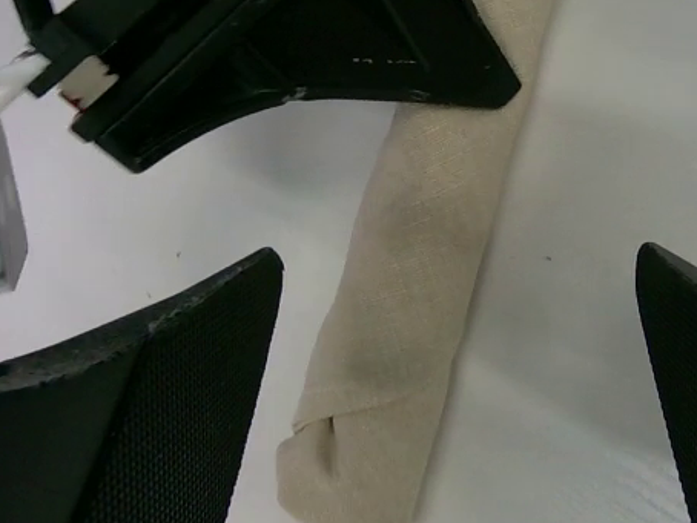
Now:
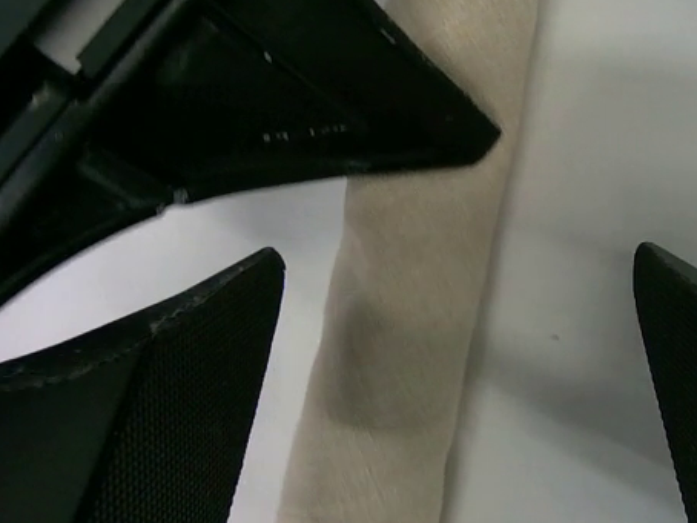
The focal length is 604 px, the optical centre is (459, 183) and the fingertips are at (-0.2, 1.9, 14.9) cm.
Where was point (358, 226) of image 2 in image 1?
[402, 145]
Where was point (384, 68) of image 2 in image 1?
[449, 19]
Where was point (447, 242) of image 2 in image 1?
[473, 167]
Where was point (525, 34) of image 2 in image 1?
[546, 12]
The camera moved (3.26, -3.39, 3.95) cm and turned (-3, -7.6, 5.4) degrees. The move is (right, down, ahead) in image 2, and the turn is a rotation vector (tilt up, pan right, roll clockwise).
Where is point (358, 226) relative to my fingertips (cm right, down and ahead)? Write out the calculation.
Same point in image 1: (402, 145)
Lens distortion: small
Corrected for the turn = (402, 145) rotated by (3, 7.6, -5.4) degrees = (477, 115)
Parallax in x = 477 - 358 = 119 px
Pixels from centre = 477 - 459 = 18 px
Depth = (focal length · move right - pixels from centre · move ahead) / parallax = (604 · 3.26 - 18 · 3.95) / 119 = (1969.04 - 71.1) / 119 = 1897.94 / 119 = 15.9 cm
Right of the camera = (x - centre x) · depth / focal length = (358 - 459) · 15.9 / 604 = -2.7 cm
Down from the camera = (y - centre y) · depth / focal length = (226 - 183) · 15.9 / 604 = 1.1 cm
Offset = (right, down, depth) - fingertips = (-2.7, 1.1, 15.9) - (-0.2, 1.9, 14.9) = (-2.5, -0.8, 1.0) cm
Between the fingers? maybe
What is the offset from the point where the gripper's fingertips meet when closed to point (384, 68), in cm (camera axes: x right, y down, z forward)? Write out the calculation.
Same point in image 1: (449, 19)
Lens distortion: small
Corrected for the turn = (449, 19) rotated by (3, 7.6, -5.4) degrees = (513, -18)
Parallax in x = 513 - 384 = 129 px
Pixels from centre = 513 - 459 = 54 px
Depth = (focal length · move right - pixels from centre · move ahead) / parallax = (604 · 3.26 - 54 · 3.95) / 129 = (1969.04 - 213.3) / 129 = 1755.74 / 129 = 13.6 cm
Right of the camera = (x - centre x) · depth / focal length = (384 - 459) · 13.6 / 604 = -1.7 cm
Down from the camera = (y - centre y) · depth / focal length = (68 - 183) · 13.6 / 604 = -2.6 cm
Offset = (right, down, depth) - fingertips = (-1.7, -2.6, 13.6) - (-0.2, 1.9, 14.9) = (-1.5, -4.5, -1.3) cm
Between the fingers? no
